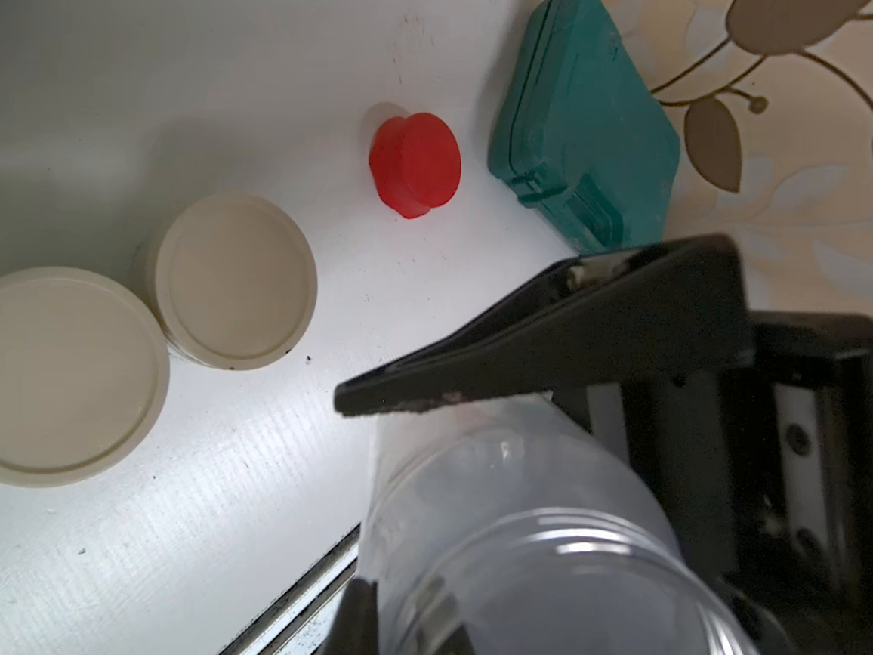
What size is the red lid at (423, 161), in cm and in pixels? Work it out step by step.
True span ≈ 7.0 cm
Opposite edges: (374, 177), (459, 151)
Span in the image = √((459 - 374)² + (177 - 151)²) = 89 px
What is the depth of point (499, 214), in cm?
46.8
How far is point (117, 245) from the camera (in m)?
0.269
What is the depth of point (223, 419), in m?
0.305
